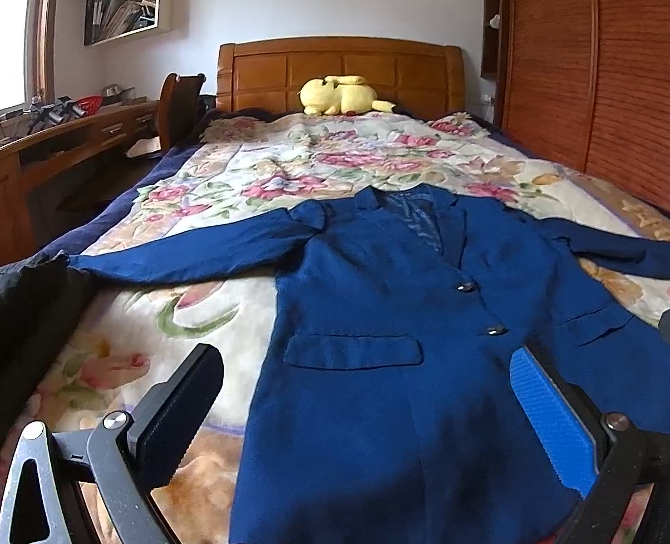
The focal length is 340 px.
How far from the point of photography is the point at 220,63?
4.561ft

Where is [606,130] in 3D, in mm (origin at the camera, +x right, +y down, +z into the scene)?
(831, -427, 736)

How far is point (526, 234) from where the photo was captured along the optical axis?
48.1cm

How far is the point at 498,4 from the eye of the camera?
1.183m

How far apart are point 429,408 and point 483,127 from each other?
1.484 m

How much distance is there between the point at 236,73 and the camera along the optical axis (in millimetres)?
1421

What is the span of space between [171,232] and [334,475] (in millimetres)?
479

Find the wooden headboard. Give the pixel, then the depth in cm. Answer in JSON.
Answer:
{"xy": [340, 67], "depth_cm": 146.4}

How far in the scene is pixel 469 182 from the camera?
734mm

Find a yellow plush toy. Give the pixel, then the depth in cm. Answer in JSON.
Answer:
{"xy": [343, 94], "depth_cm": 136.4}

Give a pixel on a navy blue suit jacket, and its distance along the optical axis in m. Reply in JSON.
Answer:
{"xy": [407, 352], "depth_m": 0.288}

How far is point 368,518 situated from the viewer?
16.5cm

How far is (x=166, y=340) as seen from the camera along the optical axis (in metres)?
0.314

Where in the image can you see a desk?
(12,156)

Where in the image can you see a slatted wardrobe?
[652,63]

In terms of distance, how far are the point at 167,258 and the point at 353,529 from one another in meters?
0.407

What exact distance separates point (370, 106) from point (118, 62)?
139.7 cm

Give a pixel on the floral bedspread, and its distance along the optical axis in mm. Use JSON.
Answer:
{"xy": [274, 179], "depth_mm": 750}

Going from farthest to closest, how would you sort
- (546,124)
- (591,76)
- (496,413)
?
(546,124) > (591,76) > (496,413)

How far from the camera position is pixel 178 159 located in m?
0.917

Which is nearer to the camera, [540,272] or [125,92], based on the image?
[540,272]

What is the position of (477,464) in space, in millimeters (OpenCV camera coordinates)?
(92, 133, 190)

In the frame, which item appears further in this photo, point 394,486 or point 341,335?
point 341,335
